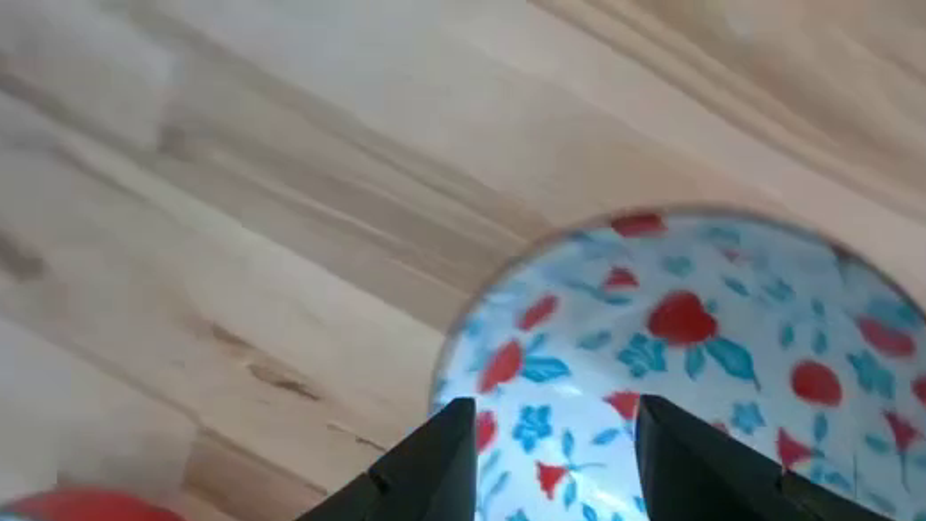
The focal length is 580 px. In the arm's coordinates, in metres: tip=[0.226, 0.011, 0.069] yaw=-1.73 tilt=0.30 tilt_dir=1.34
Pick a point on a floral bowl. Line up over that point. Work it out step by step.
Floral bowl: pixel (697, 304)
Spot straight below the gripper: (615, 308)
Offset right in the picture: about 0.024 m
Offset up in the picture: about 0.002 m
Picture right, in the arm's axes = (cos(yaw), sin(yaw)) = (cos(-1.73), sin(-1.73)) = (-0.159, -0.987)
Picture up, in the arm's axes = (-sin(yaw), cos(yaw)) = (0.987, -0.159)
Move = offset right * picture right + offset up * picture up = 0.024 * (-0.159, -0.987) + 0.002 * (0.987, -0.159) = (-0.002, -0.024) m
Target = tip + move = (0.226, 0.011) + (-0.002, -0.024) = (0.224, -0.013) m
Distance to move = sqrt((-0.002)^2 + (-0.024)^2) = 0.024 m
Lined up to begin with (within 0.02 m)? 0.024 >= 0.02, so no
